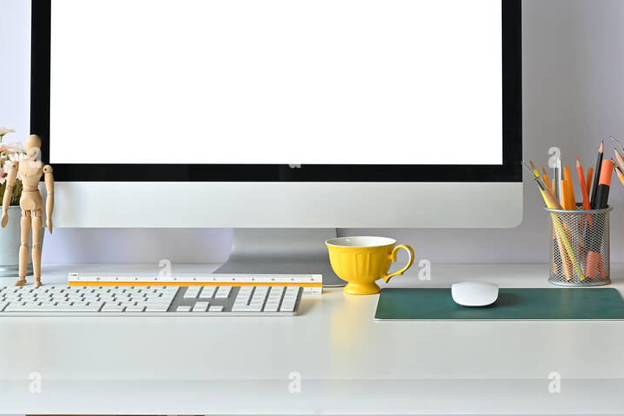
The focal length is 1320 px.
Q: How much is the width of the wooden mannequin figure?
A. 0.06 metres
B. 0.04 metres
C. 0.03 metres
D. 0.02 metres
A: A. 0.06 metres
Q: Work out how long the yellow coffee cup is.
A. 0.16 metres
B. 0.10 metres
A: B. 0.10 metres
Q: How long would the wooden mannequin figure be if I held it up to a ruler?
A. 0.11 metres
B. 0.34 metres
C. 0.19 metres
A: C. 0.19 metres
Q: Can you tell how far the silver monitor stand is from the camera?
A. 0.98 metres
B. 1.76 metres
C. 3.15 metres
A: B. 1.76 metres
